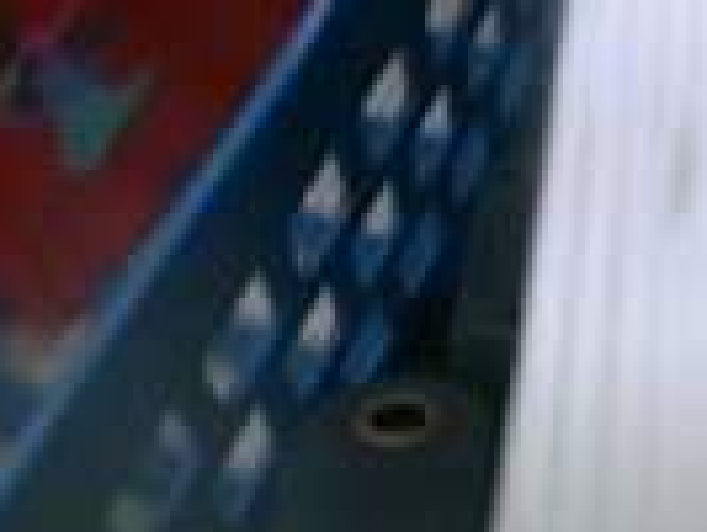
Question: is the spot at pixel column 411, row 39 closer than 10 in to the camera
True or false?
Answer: True

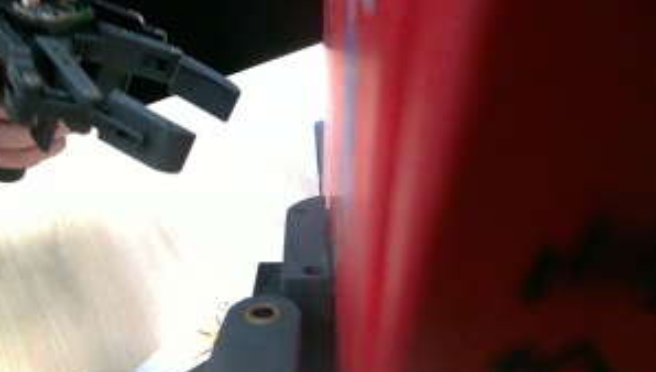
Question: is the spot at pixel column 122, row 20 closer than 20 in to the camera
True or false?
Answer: True

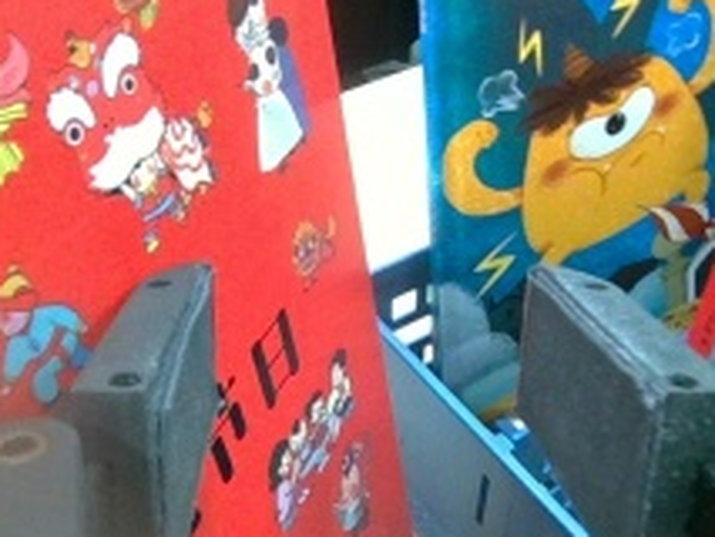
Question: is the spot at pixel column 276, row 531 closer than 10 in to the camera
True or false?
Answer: True

